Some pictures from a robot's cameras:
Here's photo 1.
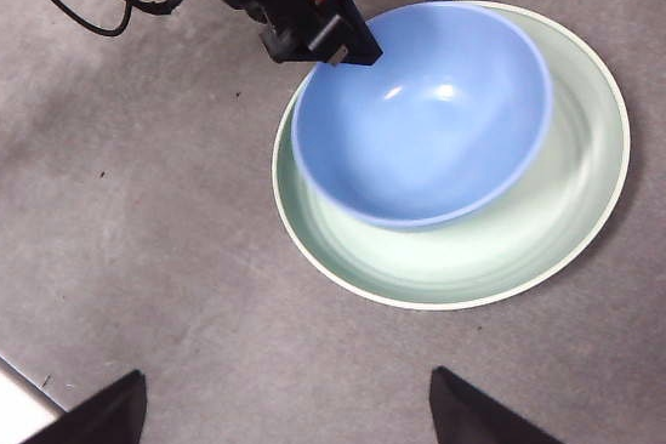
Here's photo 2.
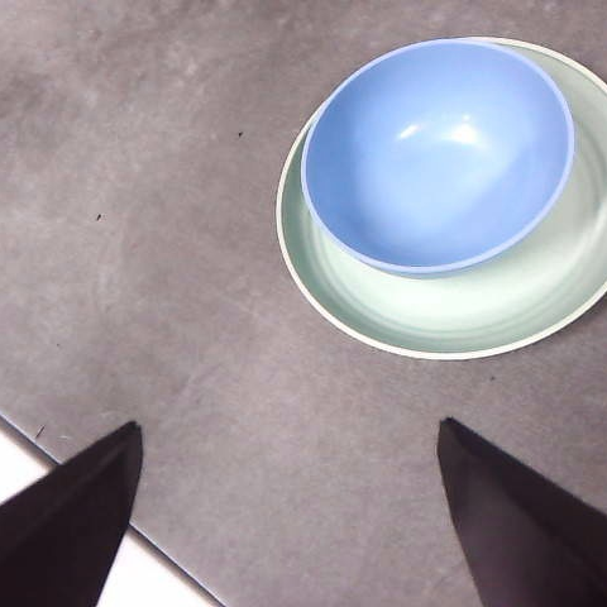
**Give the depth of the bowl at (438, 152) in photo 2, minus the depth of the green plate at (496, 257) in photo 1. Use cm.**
4.9 centimetres

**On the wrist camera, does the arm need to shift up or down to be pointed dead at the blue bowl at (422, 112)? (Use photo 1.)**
Up

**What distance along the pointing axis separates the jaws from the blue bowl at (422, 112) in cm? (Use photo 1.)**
26.7 centimetres

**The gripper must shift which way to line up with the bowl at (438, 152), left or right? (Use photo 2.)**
Right

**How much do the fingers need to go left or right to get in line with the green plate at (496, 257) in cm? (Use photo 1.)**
Right by 11.9 centimetres

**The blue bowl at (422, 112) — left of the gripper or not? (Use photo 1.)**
No

